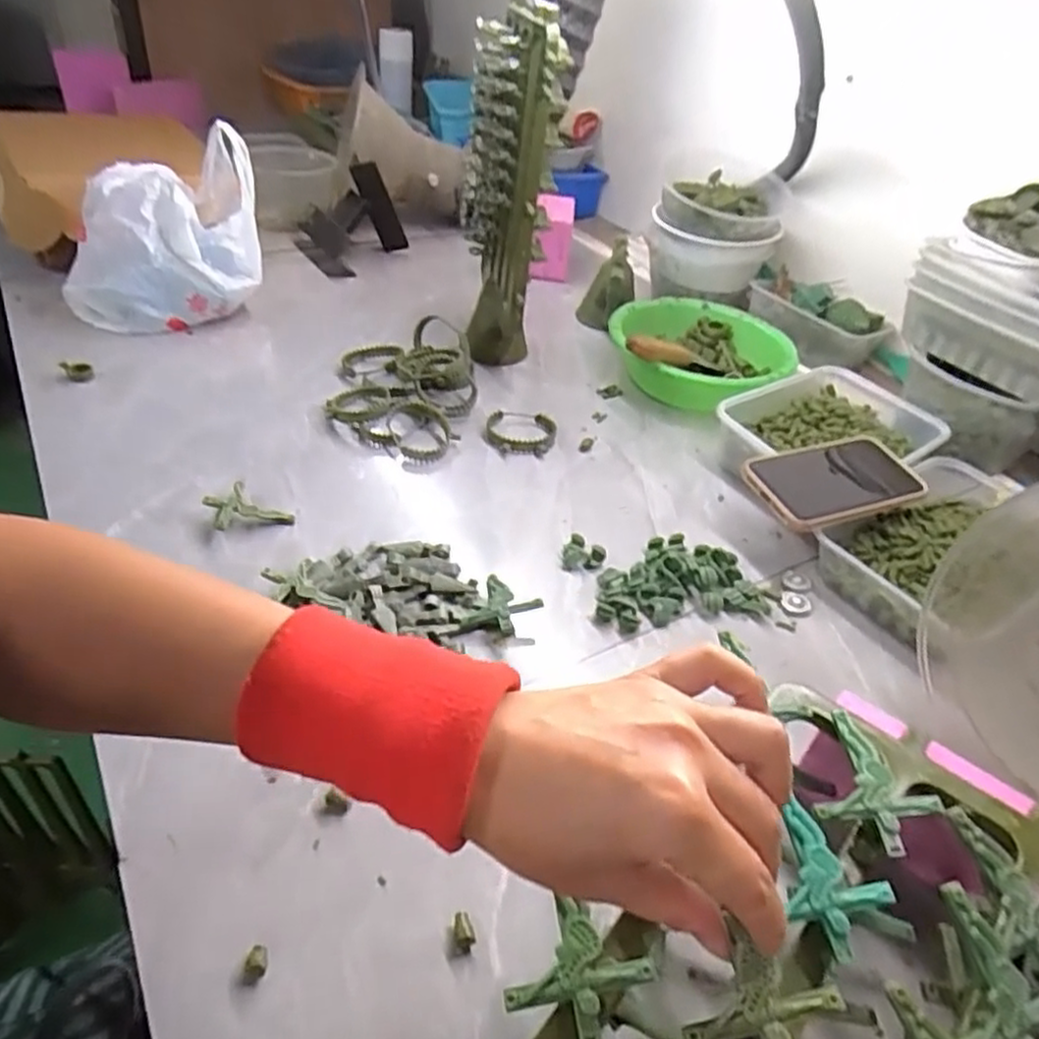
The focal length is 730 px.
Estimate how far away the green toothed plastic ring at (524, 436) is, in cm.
70.7
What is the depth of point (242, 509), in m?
0.566
